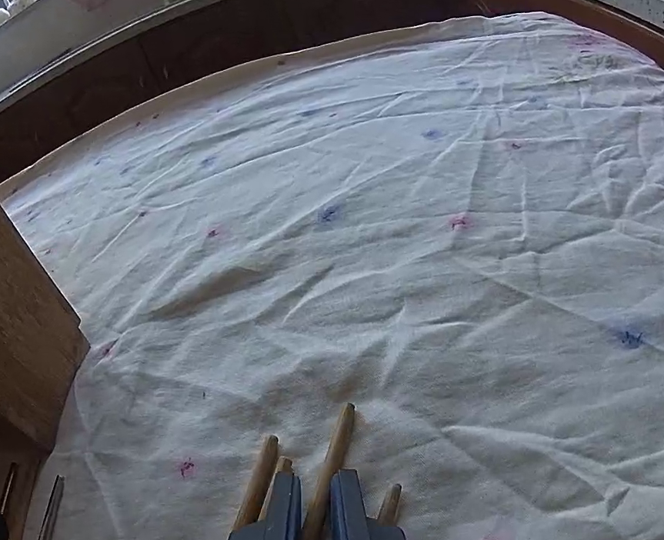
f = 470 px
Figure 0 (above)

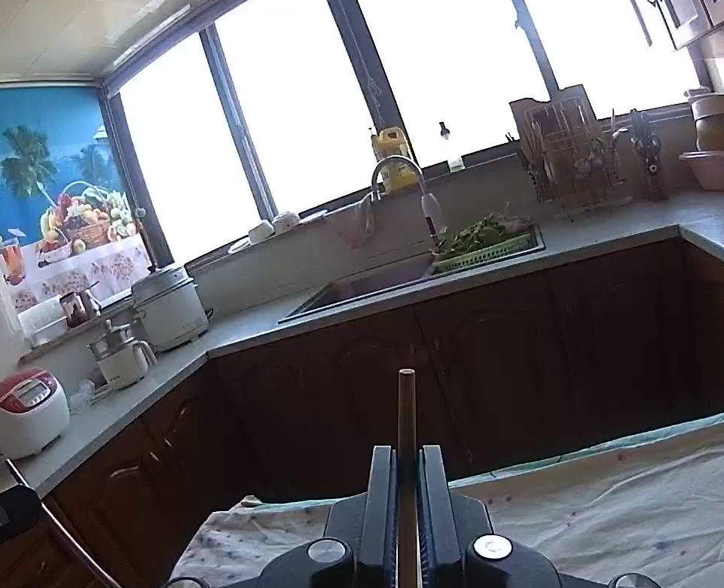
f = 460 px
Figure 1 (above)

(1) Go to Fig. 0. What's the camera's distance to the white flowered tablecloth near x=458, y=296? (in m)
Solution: 0.157 meters
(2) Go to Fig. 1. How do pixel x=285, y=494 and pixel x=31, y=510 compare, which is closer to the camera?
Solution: Pixel x=31, y=510
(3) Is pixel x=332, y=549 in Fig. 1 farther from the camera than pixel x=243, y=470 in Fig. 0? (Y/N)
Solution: N
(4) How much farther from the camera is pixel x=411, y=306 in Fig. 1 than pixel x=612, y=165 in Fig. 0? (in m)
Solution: 0.995 meters
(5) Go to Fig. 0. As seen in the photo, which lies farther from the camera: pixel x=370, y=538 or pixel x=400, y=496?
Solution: Pixel x=400, y=496
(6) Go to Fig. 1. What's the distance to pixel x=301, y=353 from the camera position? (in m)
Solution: 1.329 meters
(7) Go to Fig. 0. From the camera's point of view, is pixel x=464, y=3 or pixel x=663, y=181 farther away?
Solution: Pixel x=464, y=3
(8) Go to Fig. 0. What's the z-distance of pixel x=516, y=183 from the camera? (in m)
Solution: 0.198 meters
